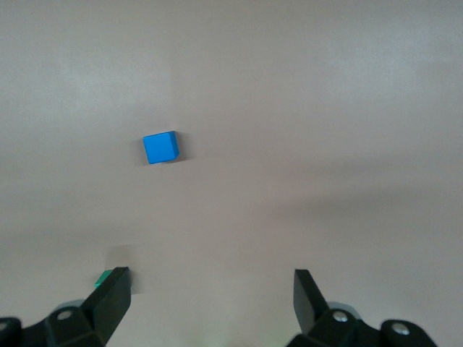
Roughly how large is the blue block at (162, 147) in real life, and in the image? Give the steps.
Actual size ≈ 5.6 cm
Edge pixels: (145, 151), (176, 144)
Apparent size = √((176 - 145)² + (151 - 144)²) = 32 px
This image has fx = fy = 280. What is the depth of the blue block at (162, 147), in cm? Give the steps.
Depth = focal length × actual size / apparent size = 280 × 5.6 / 32 = 49.0 cm
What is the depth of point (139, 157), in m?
0.544
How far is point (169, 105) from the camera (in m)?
0.525
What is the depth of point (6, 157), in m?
0.537
